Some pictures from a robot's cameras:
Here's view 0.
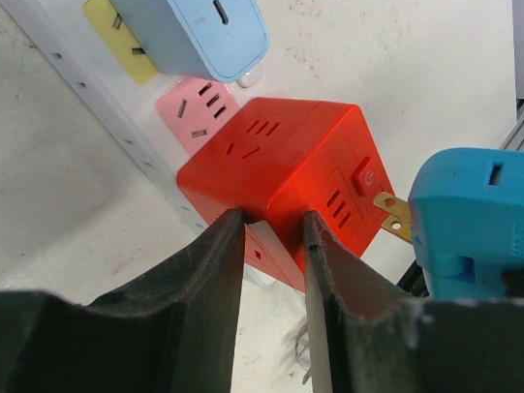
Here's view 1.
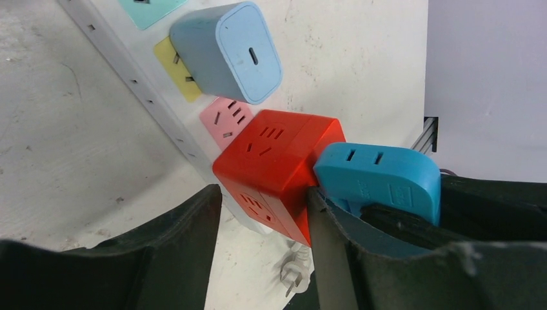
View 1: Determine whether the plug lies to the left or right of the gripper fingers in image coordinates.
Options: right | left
right
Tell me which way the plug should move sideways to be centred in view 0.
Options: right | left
left
